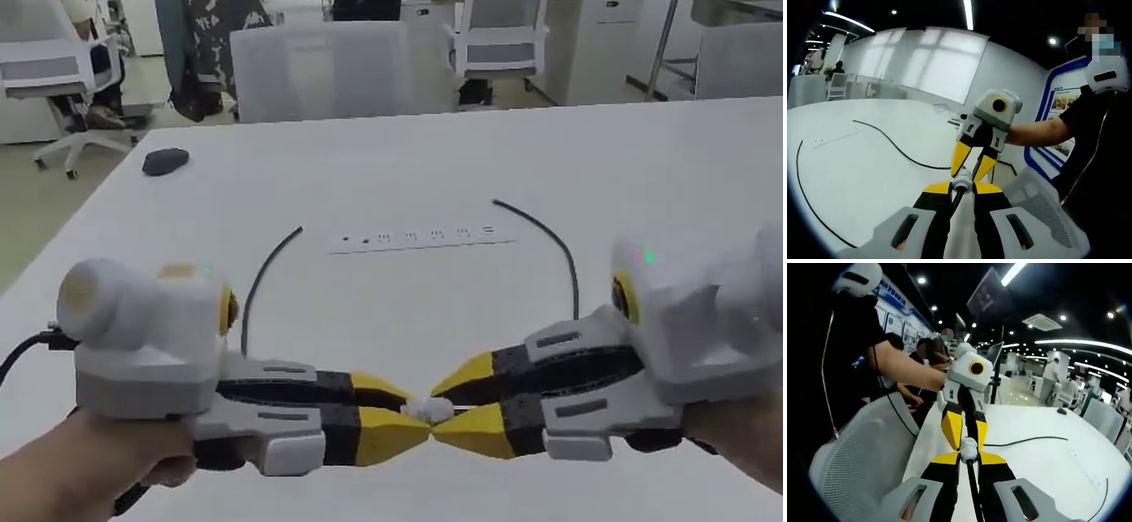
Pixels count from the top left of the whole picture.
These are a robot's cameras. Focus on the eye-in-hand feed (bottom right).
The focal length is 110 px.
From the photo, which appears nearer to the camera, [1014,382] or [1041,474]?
[1041,474]

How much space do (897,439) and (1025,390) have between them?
495.9 centimetres

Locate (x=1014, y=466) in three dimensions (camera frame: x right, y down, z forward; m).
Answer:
(0.146, 0.201, 0.264)

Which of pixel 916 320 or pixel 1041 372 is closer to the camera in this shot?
pixel 916 320

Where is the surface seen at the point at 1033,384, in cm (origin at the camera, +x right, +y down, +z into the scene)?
(284.7, -51.3, 401.6)

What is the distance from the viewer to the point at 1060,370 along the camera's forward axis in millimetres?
2494

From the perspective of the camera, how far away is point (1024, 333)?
12.089 ft

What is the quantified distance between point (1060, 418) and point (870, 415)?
0.993m

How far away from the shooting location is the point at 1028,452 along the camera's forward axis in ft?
1.036

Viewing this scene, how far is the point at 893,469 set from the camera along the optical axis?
7.99 inches

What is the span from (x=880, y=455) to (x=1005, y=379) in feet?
7.138

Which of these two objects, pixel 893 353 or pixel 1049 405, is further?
pixel 1049 405

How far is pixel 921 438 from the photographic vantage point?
0.350 meters

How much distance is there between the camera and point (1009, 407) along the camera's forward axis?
70.4 cm

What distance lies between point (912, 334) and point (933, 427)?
3.172m

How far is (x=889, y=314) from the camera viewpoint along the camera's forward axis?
4.596 feet

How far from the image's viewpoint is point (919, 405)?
3.096 ft
